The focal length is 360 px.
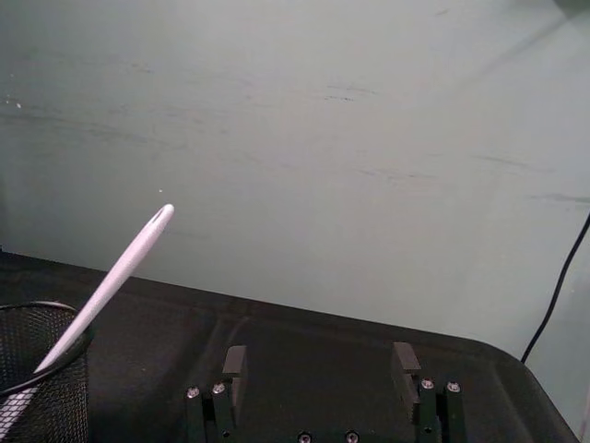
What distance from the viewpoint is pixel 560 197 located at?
2.164ft

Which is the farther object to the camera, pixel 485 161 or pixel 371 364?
pixel 485 161

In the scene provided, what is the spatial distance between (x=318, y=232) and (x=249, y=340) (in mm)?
392

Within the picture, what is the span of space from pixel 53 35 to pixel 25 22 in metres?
0.061

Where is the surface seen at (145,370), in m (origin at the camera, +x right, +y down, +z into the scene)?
(-0.140, 0.140, 0.339)

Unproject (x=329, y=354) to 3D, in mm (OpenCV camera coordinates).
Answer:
(37, 140, 382)

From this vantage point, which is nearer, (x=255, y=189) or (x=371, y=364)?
(x=371, y=364)

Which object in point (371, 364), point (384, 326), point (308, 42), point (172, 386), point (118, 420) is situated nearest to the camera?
point (118, 420)

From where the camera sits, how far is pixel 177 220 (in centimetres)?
79.3

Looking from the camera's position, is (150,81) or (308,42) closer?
(308,42)

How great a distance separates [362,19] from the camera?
2.044 feet

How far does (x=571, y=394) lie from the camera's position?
2.538 feet

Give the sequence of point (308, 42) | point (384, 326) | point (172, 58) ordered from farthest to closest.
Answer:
point (172, 58), point (308, 42), point (384, 326)

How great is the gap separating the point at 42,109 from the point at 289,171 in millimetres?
545

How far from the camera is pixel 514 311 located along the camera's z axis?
29.22 inches

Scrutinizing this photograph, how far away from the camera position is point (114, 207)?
80.6cm

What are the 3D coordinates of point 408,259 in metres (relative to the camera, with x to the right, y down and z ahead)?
(0.234, 0.077, 0.743)

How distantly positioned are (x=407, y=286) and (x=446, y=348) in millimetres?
353

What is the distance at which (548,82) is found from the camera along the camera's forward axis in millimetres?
607

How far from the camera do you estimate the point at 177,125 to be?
733 mm

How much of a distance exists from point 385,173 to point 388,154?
0.035 meters

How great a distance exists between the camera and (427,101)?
0.647m

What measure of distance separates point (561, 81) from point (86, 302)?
0.787 m
